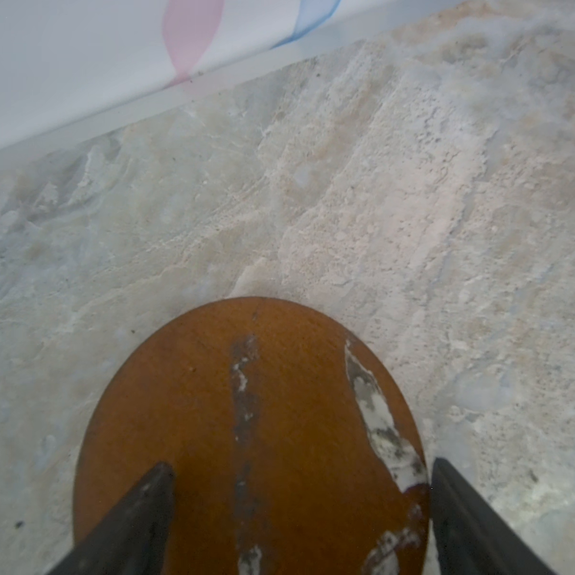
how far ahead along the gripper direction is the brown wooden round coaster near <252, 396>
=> About 7 millimeters.
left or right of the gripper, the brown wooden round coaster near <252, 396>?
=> Left.
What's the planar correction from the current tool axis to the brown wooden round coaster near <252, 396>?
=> Left: 12 millimeters and up: 22 millimeters.
